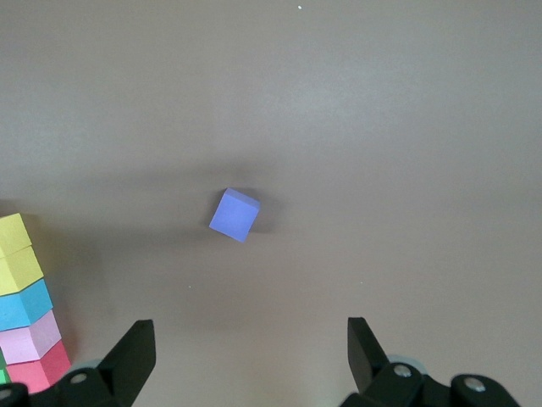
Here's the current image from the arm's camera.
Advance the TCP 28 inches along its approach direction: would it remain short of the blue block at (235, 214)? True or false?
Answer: False.
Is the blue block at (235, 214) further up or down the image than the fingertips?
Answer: Up.
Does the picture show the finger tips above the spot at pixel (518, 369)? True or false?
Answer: True.
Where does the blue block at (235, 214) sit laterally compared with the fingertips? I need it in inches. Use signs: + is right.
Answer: -1.7
